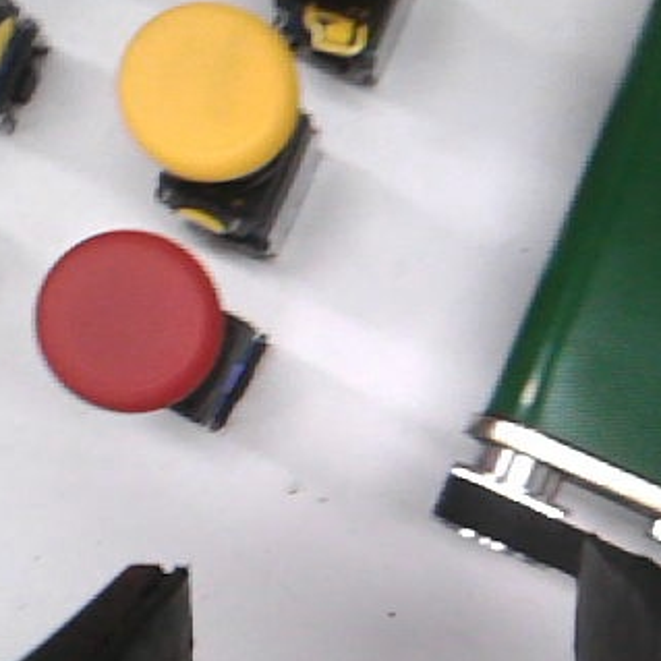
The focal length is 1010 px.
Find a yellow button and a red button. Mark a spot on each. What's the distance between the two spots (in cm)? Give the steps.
Yellow button: at (208, 92), depth ≈ 21.3 cm
Red button: at (131, 322), depth ≈ 20.8 cm
Offset in the image plane ≈ 5.1 cm
Depth offset = 21.3 − 20.8 = 0.5 cm
Distance = √(offset in the image plane² + depth offset²) = √(5.1² + 0.5²) = 5.1 cm
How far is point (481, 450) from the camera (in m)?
0.21
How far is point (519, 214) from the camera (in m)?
0.28
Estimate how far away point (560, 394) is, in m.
0.21
